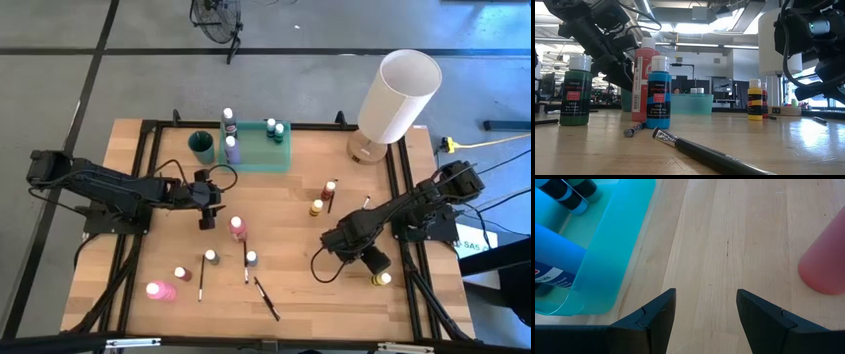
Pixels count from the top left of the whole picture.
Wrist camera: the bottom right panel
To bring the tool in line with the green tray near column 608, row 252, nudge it left.
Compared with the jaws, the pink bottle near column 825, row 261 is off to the right.
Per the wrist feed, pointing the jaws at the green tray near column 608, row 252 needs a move up.
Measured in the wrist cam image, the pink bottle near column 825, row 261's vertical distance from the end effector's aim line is 1.9 centimeters up.
